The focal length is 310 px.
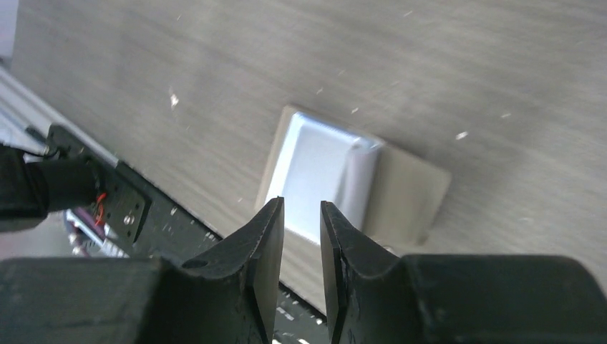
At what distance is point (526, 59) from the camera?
0.645 feet

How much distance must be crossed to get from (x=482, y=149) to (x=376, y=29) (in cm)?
11.7

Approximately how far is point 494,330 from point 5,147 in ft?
1.352

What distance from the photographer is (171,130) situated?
1.095 feet

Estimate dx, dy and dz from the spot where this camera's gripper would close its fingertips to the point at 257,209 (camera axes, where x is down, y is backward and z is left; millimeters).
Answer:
(18, -147, 43)

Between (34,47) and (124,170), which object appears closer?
(124,170)

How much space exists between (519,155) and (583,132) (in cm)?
3.5

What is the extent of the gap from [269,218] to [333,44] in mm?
183

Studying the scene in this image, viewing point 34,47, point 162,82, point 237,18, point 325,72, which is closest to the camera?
point 325,72

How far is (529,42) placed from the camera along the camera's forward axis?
0.195 m

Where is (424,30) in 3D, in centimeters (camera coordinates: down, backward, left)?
(-10.2, -21.9, -8.5)

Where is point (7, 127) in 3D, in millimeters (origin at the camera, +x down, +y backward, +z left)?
(-70, -477, 463)

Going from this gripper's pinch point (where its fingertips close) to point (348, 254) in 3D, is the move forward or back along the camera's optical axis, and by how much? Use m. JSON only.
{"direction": "back", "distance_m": 0.068}

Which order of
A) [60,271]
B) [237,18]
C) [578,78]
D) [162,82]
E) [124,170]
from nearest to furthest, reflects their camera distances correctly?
[60,271], [578,78], [237,18], [162,82], [124,170]

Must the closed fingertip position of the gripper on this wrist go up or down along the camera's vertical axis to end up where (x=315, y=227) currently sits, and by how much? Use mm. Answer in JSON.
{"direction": "down", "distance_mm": 29}

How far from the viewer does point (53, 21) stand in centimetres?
40.0

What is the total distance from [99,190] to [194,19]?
23.4 centimetres

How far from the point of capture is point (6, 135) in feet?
1.581

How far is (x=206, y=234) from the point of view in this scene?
1.079 ft

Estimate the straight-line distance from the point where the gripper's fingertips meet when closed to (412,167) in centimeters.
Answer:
12.1

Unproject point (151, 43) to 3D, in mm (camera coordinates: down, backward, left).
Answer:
(-140, -332, 166)

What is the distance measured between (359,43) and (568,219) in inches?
7.37

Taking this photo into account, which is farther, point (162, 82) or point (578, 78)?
point (162, 82)

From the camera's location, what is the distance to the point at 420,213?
23.5 centimetres

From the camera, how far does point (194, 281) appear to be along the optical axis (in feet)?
0.141

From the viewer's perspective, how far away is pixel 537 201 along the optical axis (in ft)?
0.665
